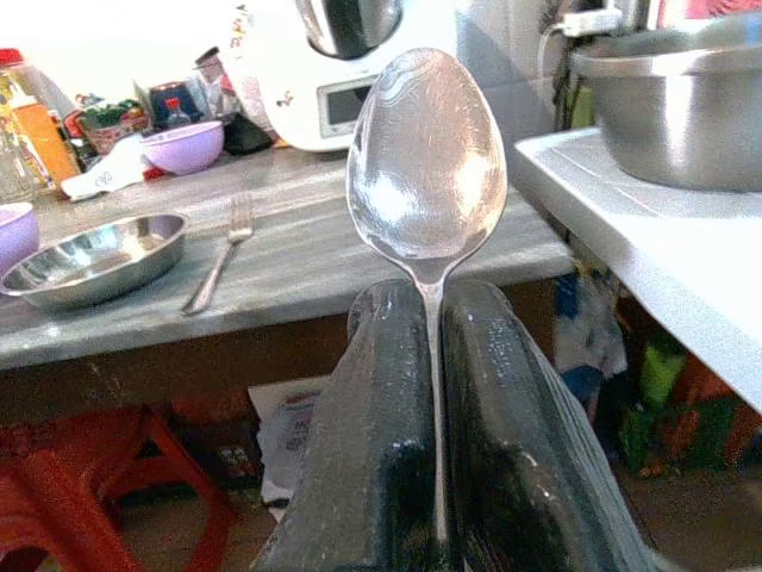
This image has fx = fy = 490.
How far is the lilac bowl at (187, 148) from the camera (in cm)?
79.5
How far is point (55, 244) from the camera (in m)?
0.461
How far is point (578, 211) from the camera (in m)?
0.428
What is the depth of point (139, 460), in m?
0.971
